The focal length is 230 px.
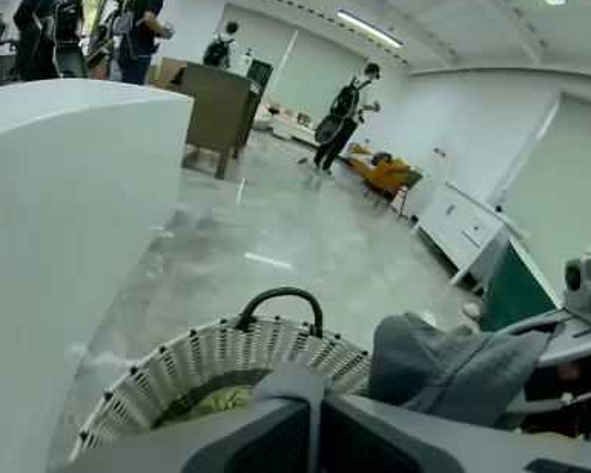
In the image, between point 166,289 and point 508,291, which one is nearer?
point 166,289

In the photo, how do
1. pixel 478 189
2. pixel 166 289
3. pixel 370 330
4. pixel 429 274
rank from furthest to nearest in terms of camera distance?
pixel 478 189, pixel 429 274, pixel 370 330, pixel 166 289

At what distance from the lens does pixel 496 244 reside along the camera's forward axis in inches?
66.91

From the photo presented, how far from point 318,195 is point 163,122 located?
177.3 centimetres

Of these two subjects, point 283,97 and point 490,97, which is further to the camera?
point 283,97

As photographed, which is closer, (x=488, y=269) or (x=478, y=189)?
(x=488, y=269)

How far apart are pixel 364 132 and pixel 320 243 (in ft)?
16.079

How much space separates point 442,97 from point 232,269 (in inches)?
176.08

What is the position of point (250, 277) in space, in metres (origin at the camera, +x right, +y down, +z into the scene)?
(-0.190, 0.169, 0.965)

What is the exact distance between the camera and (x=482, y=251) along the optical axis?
67.18 inches

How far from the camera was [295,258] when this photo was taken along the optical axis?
1.214m

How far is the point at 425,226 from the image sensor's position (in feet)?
8.157

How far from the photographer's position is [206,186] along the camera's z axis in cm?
156.1

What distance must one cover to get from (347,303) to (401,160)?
3.828 meters

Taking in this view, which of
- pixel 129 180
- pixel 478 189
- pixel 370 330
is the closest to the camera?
pixel 129 180

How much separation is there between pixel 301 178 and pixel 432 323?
2.019 metres

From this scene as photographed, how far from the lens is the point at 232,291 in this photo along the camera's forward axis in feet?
2.811

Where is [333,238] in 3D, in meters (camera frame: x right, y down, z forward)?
(0.270, 0.013, 1.623)

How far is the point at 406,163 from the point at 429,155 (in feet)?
3.050

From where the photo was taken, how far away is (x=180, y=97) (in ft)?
2.681

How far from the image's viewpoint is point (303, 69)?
464.9cm

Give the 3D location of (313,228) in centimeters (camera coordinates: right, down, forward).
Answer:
(12.9, -6.1, 163.6)

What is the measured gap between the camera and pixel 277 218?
5.031 feet
